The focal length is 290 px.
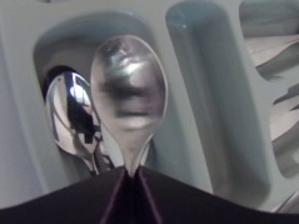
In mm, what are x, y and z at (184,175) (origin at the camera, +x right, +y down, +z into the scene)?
(18, 33, 142)

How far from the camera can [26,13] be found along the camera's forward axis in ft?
0.364

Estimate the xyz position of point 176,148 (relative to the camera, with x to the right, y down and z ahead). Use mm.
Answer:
(14, 18, 141)

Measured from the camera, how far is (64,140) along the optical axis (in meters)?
0.124

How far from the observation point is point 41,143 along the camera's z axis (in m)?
0.112

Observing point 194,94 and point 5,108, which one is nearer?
point 5,108

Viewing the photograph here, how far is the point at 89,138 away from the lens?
0.419ft

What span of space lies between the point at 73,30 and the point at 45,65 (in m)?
0.022

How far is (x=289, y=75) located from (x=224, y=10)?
9.9cm

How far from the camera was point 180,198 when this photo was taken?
66mm

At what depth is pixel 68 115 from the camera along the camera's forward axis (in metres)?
0.125

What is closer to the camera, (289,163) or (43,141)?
(43,141)

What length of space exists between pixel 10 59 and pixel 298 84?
0.239m

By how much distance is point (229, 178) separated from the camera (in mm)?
173

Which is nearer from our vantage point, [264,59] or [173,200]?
[173,200]

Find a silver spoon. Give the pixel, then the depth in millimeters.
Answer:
(127,85), 97 millimeters

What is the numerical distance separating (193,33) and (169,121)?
0.210 ft

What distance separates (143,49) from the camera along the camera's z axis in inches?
3.85
